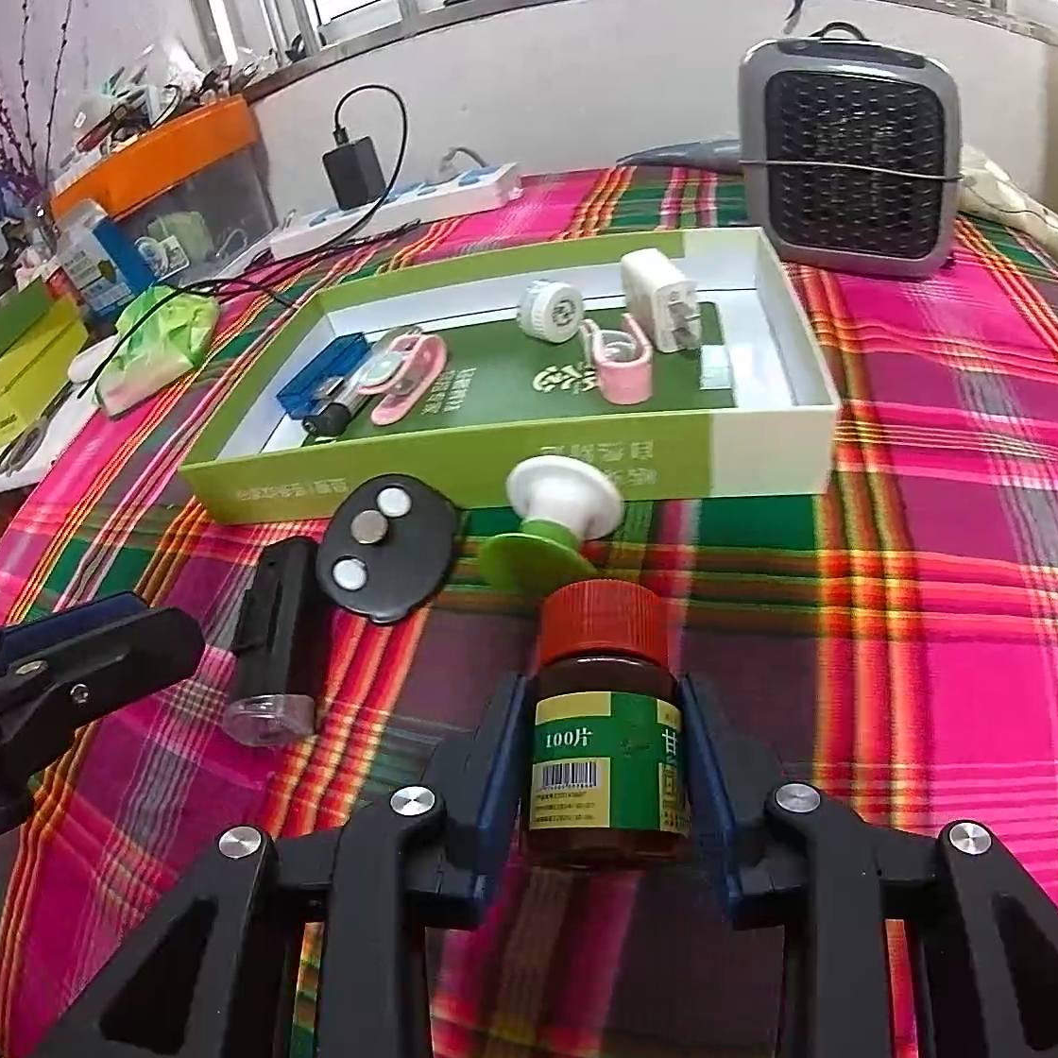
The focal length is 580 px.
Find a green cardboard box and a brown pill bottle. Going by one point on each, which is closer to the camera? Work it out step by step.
Green cardboard box: pixel (251, 469), depth ≈ 18.3 cm
Brown pill bottle: pixel (608, 781), depth ≈ 9.1 cm
Comparison: 9.1 < 18.3
Answer: brown pill bottle
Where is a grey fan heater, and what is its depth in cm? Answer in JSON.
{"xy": [849, 128], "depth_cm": 21.0}
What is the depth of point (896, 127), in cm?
19.9
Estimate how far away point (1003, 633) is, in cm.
13.4
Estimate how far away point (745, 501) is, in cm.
17.9
